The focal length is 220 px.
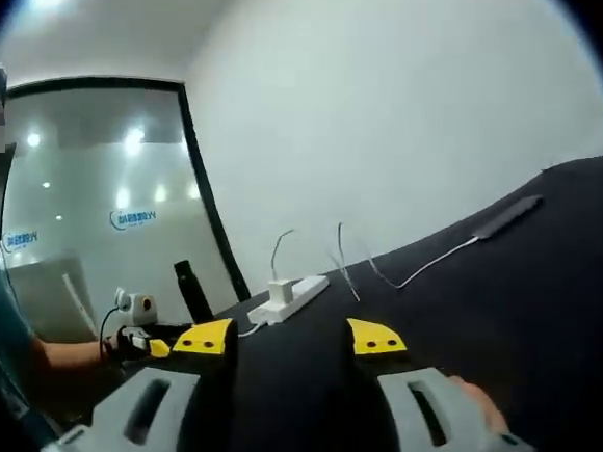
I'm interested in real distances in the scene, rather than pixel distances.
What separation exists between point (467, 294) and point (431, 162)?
46.3 centimetres

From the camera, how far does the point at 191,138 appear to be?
1181mm

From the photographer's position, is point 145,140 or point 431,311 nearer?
point 431,311

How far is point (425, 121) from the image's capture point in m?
0.495

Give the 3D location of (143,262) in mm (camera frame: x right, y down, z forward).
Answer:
(-704, 171, 792)

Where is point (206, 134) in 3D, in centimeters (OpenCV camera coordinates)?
(-55.2, -53.1, 111.3)

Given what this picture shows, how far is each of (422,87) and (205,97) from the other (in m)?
1.187

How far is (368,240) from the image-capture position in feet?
2.221

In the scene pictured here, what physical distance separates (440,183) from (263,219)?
0.700 meters

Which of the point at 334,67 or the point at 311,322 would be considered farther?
the point at 334,67

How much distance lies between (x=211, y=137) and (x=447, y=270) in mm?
1221

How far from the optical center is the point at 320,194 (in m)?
0.750

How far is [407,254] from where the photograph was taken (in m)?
0.485

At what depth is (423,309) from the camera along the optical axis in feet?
0.662

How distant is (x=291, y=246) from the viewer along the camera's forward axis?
872mm

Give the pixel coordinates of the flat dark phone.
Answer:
[509, 215]

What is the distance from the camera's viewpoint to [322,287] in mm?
525
